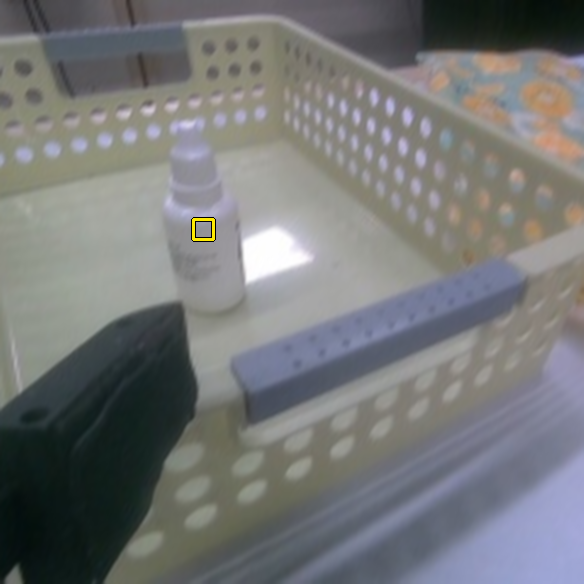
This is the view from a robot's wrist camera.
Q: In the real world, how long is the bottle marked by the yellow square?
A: The physical length of the bottle marked by the yellow square comes to roughly 82 millimeters.
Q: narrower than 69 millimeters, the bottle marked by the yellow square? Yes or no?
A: Yes
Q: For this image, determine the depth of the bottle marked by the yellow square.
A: Relative to the camera, the bottle marked by the yellow square sits at a depth of 214 millimeters.
